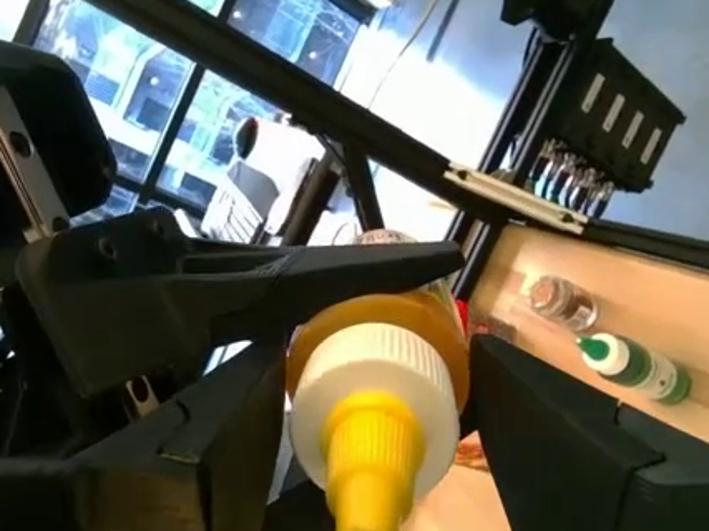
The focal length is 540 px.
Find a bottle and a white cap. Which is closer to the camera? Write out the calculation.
Bottle: pixel (615, 355), depth: about 37.6 cm
White cap: pixel (376, 357), depth: about 8.0 cm
Compare the depths: 8.0 < 37.6
Closer to the camera: white cap
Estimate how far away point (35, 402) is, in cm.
11.7
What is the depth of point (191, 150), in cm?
336.0
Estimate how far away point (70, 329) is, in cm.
10.1
